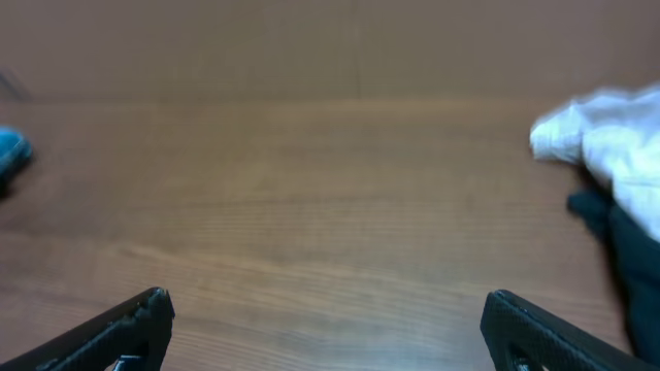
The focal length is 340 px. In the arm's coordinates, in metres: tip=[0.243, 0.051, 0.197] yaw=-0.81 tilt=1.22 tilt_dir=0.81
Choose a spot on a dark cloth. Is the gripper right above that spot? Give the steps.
Dark cloth: pixel (635, 248)
Spot straight below the gripper: below the picture
Offset right in the picture ≈ 0.234 m
Offset up in the picture ≈ 0.117 m
Picture right, in the arm's axes = (cos(yaw), sin(yaw)) = (cos(-0.81), sin(-0.81)) = (0.689, -0.724)
Picture up, in the arm's axes = (-sin(yaw), cos(yaw)) = (0.724, 0.689)
Move = offset right × picture right + offset up × picture up = 0.234 × (0.689, -0.724) + 0.117 × (0.724, 0.689) = (0.246, -0.089) m
New position = tip + move = (0.243, 0.051) + (0.246, -0.089) = (0.489, -0.038) m
Distance to move = √(0.246² + (-0.089)²) = 0.262 m
Lined up (within 0.02 m)? 0.262 ≥ 0.02, so no
